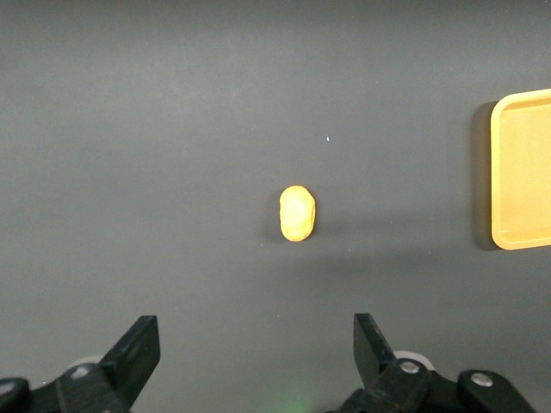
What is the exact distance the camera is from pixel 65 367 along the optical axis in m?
0.66

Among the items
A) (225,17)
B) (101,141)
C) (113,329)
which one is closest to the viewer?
(225,17)

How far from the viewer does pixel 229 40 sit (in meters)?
0.54

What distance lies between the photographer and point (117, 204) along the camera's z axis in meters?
0.59

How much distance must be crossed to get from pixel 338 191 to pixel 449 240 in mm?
225

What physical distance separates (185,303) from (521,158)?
2.145 ft

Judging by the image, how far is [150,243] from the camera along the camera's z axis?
60.9 centimetres

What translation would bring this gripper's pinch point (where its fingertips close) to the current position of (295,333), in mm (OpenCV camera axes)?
(44, 176, 480)

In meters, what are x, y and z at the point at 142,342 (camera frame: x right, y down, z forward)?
(-0.055, 0.053, 0.133)

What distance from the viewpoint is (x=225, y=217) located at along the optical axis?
0.60 metres

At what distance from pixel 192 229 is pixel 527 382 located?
2.383ft

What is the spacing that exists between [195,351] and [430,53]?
684mm

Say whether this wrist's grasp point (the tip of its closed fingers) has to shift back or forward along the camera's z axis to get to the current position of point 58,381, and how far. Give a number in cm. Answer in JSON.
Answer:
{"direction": "back", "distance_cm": 6.2}

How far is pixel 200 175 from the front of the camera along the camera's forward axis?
0.58 m

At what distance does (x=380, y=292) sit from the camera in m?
0.63

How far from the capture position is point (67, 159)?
0.58m

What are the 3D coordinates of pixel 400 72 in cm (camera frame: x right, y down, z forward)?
(20.3, -22.7, 54.8)

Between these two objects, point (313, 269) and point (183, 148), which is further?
point (313, 269)

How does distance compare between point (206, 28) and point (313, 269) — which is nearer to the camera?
point (206, 28)

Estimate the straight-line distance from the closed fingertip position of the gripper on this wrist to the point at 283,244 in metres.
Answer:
0.45

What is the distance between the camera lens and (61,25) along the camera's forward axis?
53.6 centimetres

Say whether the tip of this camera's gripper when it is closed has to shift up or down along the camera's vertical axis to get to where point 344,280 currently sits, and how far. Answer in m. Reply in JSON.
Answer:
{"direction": "down", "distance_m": 0.068}

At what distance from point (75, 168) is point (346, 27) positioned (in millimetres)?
519

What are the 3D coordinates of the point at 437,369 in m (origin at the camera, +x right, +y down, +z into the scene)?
(0.318, 0.318, 0.659)

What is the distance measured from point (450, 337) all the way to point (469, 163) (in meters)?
0.34

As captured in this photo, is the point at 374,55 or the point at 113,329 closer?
the point at 374,55

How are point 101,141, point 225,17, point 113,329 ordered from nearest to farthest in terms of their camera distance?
point 225,17 → point 101,141 → point 113,329
